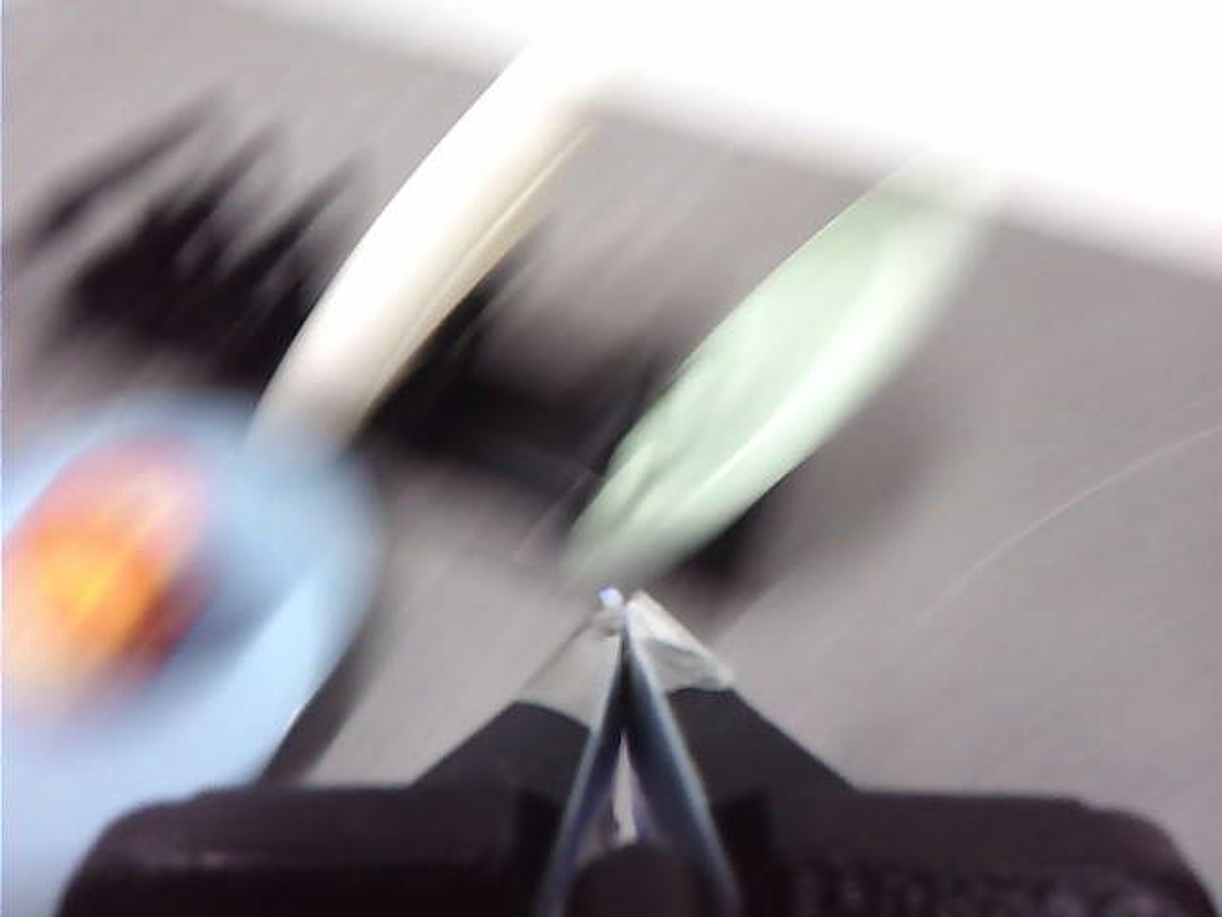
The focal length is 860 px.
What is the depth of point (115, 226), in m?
0.564
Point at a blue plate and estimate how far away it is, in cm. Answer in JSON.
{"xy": [289, 554], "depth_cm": 38.5}
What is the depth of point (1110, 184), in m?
0.696
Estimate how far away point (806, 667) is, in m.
0.388
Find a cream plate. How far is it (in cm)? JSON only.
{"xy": [411, 251], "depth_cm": 31.5}
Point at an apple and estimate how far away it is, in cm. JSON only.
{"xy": [96, 554], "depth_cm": 30.7}
